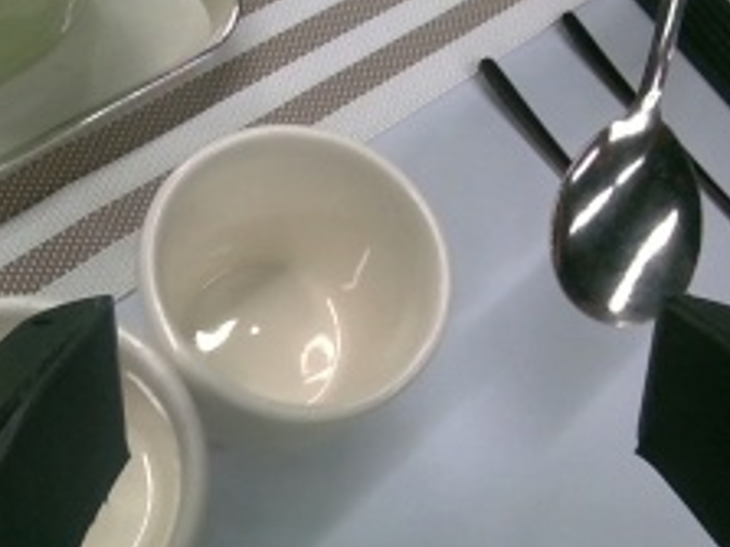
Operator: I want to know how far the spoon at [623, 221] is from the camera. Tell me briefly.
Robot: About 6.6 inches.
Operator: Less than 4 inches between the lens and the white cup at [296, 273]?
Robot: no
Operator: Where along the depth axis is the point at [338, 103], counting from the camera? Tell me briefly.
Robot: Estimated at 9.3 inches.
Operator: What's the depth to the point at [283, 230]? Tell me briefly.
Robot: Estimated at 7.3 inches.
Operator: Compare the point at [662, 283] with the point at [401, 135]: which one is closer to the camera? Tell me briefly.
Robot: The point at [662, 283] is the nearer one.
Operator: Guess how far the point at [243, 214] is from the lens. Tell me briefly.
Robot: Looks like 6.8 inches.
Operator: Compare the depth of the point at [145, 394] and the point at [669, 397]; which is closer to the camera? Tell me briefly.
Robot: That's the point at [669, 397].
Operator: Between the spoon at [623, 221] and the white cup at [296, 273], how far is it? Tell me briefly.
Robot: Around 3.4 inches.
